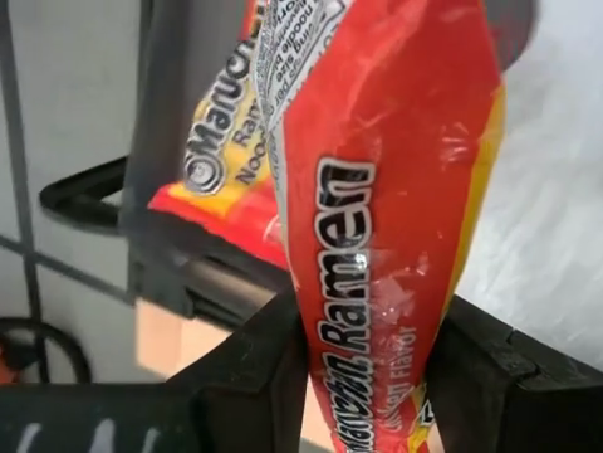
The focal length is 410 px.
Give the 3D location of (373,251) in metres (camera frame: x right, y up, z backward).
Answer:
(0.011, -0.004, -0.063)

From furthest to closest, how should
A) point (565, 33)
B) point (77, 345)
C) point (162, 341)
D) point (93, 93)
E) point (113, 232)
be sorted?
point (77, 345) > point (93, 93) > point (162, 341) > point (113, 232) > point (565, 33)

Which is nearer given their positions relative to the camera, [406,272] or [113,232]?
[406,272]

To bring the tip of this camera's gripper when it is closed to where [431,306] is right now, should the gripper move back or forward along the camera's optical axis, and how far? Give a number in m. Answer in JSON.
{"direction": "back", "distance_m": 0.038}

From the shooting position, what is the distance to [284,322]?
0.078 m

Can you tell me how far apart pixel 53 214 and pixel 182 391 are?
0.992ft

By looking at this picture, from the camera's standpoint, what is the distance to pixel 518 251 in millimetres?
236

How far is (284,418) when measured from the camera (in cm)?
6.6

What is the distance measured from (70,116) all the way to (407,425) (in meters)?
1.502

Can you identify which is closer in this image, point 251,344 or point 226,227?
point 251,344

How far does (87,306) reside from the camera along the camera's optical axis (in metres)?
1.713

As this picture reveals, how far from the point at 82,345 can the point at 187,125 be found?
77.28 inches

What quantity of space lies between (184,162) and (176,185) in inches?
0.51

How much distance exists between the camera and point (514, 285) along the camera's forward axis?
245mm

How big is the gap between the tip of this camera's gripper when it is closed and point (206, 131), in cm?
11.3

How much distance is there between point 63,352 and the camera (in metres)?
1.840

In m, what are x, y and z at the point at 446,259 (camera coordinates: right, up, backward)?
(0.024, -0.005, -0.065)

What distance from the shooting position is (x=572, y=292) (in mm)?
235

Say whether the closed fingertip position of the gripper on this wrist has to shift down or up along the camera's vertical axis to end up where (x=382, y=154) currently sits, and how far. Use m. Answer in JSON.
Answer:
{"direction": "up", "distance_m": 0.030}

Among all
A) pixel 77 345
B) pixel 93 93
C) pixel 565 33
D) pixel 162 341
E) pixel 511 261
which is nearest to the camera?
pixel 565 33

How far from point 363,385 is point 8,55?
1.633m

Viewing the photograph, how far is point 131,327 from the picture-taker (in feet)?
5.496

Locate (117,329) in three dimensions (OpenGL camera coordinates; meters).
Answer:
(-0.750, -0.419, -1.711)

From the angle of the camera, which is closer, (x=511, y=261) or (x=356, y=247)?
(x=356, y=247)

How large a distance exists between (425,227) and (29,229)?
6.214ft

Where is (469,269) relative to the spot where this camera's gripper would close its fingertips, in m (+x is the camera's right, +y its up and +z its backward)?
(0.089, -0.007, -0.143)

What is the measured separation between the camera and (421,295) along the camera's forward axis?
0.223 ft
